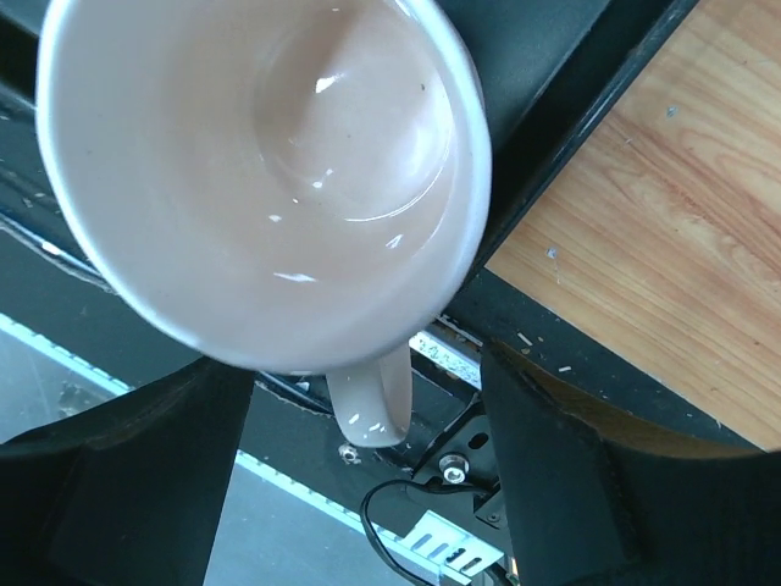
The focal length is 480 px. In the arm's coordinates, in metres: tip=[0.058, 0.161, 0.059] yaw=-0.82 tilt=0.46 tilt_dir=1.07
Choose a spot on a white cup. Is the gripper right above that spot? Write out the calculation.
White cup: pixel (270, 165)
Spot straight below the gripper: (366, 352)
Error right in the image ≈ -0.035 m
Error up in the image ≈ 0.053 m
Image right, in the arm's axes = (cos(yaw), sin(yaw)) = (cos(-0.82), sin(-0.82)) = (0.682, -0.731)
Image up, in the arm's axes = (-sin(yaw), cos(yaw)) = (0.731, 0.682)
Move = error right × image right + error up × image up = -0.035 × (0.682, -0.731) + 0.053 × (0.731, 0.682) = (0.015, 0.062) m
New position = tip + move = (0.058, 0.161) + (0.015, 0.062) = (0.073, 0.223) m
Length of the move = √(0.015² + 0.062²) = 0.064 m
Lined up (within 0.02 m)? 0.064 ≥ 0.02, so no
